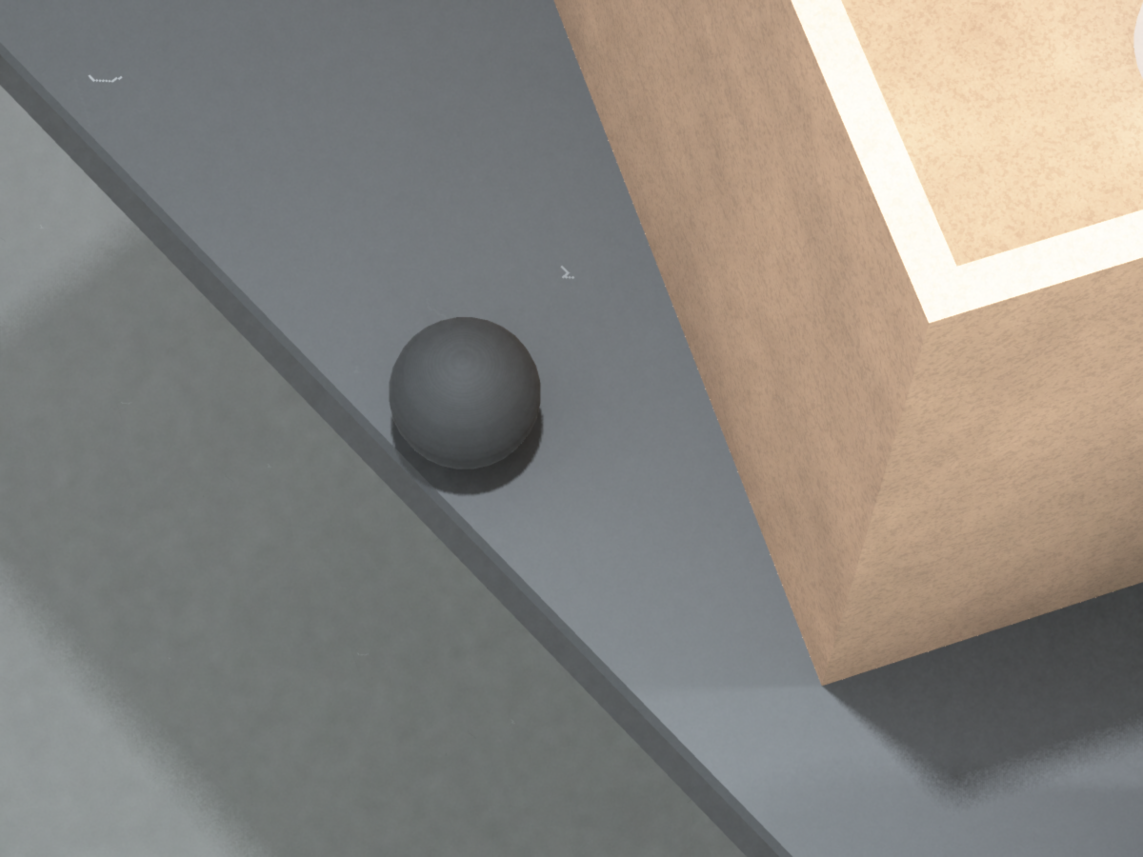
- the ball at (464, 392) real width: 3.9 cm
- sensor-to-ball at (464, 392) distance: 75.2 cm
